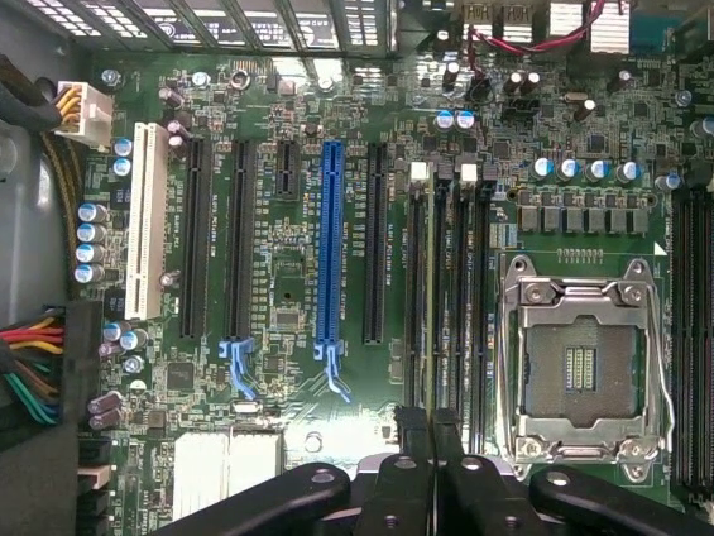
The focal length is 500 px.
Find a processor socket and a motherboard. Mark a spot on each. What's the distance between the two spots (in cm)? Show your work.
Processor socket: at (583, 393), depth ≈ 22.9 cm
Motherboard: at (507, 242), depth ≈ 23.4 cm
Gap in the image plane ≈ 7.8 cm
Depth gap = 23.4 - 22.9 = 0.5 cm
Distance = √(gap in the image plane² + depth gap²) = √(7.8² + 0.5²) = 7.8 cm
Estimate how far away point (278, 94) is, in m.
0.235
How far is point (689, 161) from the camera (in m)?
0.238
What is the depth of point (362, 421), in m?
0.228
